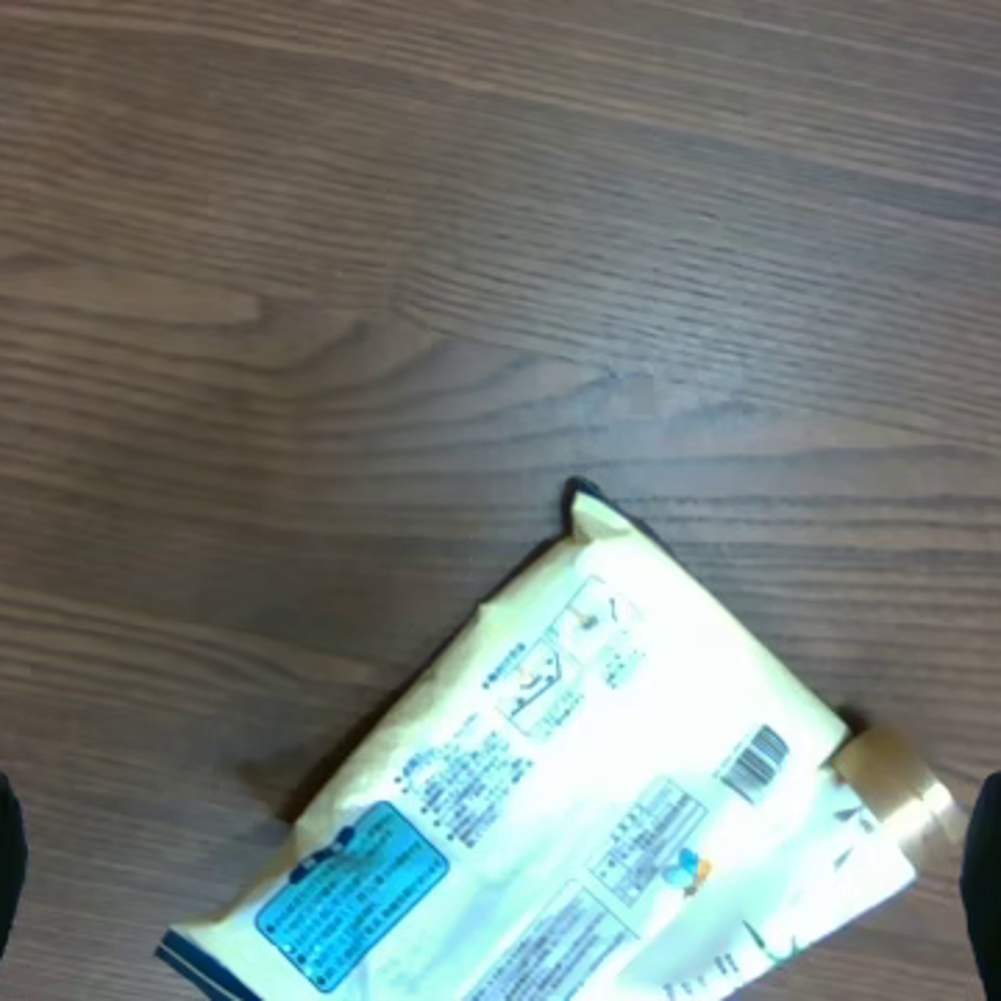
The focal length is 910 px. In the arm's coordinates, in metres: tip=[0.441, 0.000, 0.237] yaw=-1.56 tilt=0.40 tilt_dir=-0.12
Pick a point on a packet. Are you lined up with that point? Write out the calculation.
Packet: at (607, 818)
Going straight down, the gripper lands at: (441, 556)
Offset right in the picture ≈ 0.056 m
Offset up in the picture ≈ -0.086 m
Picture right, in the arm's axes = (cos(yaw), sin(yaw)) = (cos(-1.56), sin(-1.56)) = (0.011, -1.000)
Picture up, in the arm's axes = (-sin(yaw), cos(yaw)) = (1.000, 0.011)
Move = offset right × picture right + offset up × picture up = 0.056 × (0.011, -1.000) + (-0.086) × (1.000, 0.011) = (-0.085, -0.057) m
New position = tip + move = (0.441, 0.000) + (-0.085, -0.057) = (0.356, -0.057) m
Distance to move = √((-0.085)² + (-0.057)²) = 0.102 m
Lined up (within 0.02 m)? 0.102 ≥ 0.02, so no
